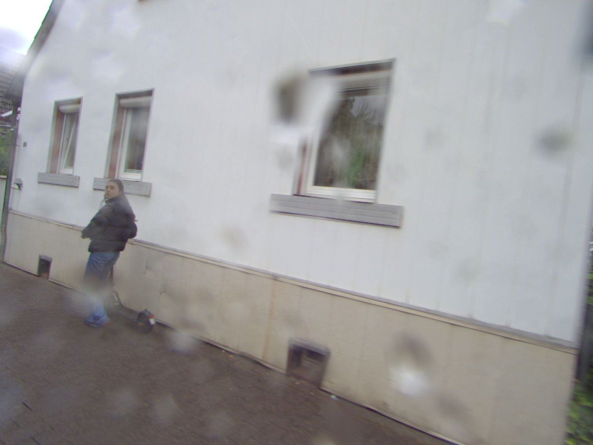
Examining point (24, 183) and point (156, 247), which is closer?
point (156, 247)

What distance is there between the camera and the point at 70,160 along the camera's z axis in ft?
22.9

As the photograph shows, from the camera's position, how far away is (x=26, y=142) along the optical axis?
286 inches

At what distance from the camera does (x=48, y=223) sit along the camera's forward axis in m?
6.40

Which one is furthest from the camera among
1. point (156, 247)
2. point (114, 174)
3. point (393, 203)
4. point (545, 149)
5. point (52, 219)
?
point (52, 219)

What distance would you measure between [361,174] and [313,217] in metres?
0.68

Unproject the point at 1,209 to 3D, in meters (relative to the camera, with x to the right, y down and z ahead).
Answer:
(-6.33, -0.27, 7.93)

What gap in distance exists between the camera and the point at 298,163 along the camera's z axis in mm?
3787

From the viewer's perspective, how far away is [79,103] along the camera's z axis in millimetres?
6423

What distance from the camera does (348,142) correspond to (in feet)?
13.5

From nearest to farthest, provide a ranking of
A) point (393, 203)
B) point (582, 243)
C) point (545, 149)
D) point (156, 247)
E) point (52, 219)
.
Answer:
point (582, 243)
point (545, 149)
point (393, 203)
point (156, 247)
point (52, 219)

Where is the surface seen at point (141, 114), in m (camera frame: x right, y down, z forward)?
(-2.55, -1.71, 6.10)

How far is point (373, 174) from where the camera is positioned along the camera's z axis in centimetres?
383

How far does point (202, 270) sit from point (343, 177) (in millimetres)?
1938

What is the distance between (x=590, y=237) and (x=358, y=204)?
5.65 feet

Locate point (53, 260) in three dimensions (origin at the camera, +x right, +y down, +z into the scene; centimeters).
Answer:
(-406, 62, 616)

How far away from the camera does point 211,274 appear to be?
420cm

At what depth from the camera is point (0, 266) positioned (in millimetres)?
7182

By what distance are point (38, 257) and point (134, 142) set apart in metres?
2.69

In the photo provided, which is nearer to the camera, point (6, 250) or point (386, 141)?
point (386, 141)

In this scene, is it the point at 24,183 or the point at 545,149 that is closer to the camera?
the point at 545,149

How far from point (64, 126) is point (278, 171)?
16.9 ft

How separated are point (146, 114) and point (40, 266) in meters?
3.20
